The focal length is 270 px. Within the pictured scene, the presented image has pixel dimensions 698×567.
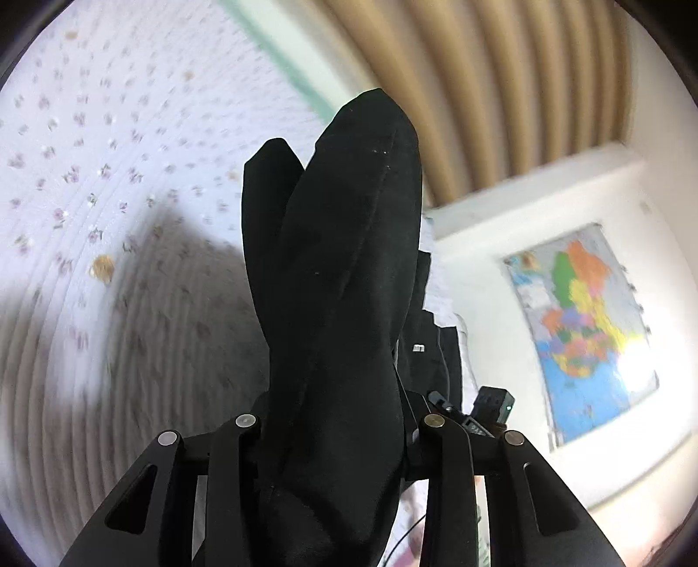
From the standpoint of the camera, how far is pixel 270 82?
0.482 meters

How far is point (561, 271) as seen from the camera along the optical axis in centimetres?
99.4

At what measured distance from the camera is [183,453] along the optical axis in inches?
2.42

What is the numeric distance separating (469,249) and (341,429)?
1290mm

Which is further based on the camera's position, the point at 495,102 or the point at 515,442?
the point at 495,102

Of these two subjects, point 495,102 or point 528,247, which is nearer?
point 495,102

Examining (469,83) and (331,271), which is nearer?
(331,271)

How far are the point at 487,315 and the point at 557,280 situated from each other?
1.366 feet

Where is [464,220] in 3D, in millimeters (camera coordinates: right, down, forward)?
(538, -342, 1095)

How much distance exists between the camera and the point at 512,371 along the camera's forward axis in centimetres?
99.3

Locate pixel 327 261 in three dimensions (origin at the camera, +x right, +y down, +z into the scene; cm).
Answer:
(-0.6, -1.2, 9.4)

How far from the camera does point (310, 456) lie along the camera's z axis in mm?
66

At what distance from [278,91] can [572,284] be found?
4.622ft

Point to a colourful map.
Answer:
(580, 323)

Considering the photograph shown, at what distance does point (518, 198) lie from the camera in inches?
39.62

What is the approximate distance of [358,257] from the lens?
0.094 meters

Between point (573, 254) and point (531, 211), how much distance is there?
331 mm

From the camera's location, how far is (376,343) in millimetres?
86

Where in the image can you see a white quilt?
(109,144)
